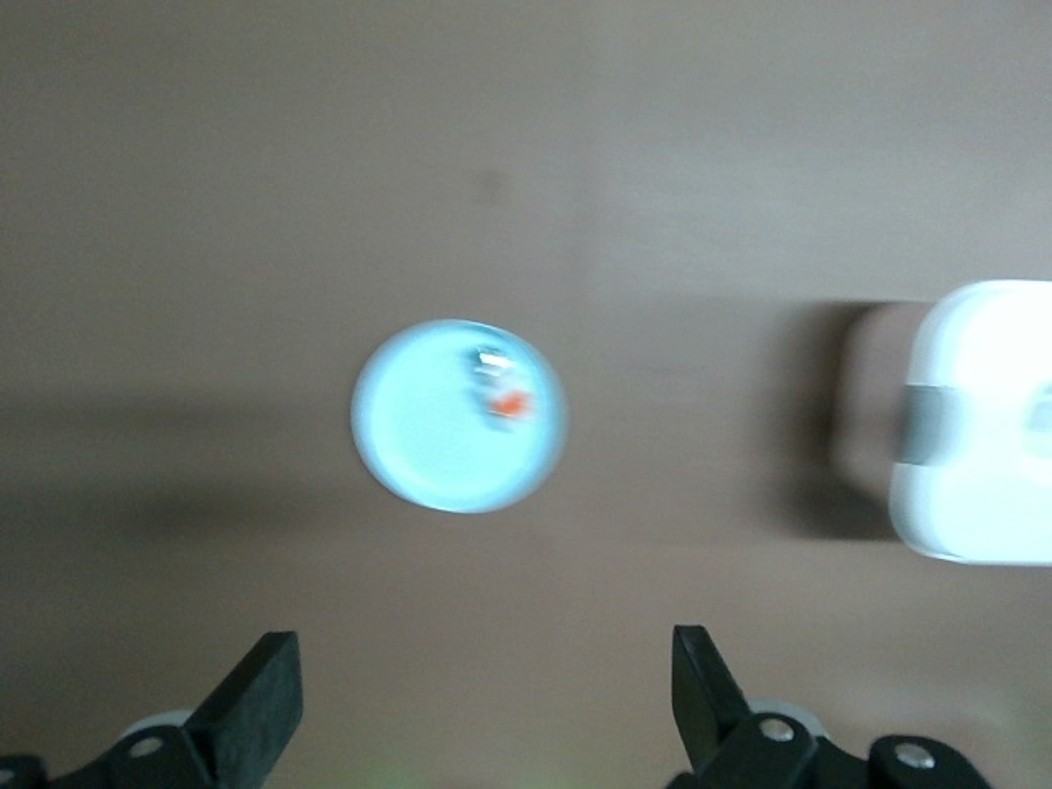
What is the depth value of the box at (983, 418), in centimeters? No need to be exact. approx. 51 cm
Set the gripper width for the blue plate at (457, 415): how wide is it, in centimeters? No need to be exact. approx. 21 cm
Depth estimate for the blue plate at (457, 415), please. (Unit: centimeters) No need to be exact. approx. 61 cm
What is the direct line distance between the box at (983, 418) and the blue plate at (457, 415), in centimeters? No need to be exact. approx. 45 cm
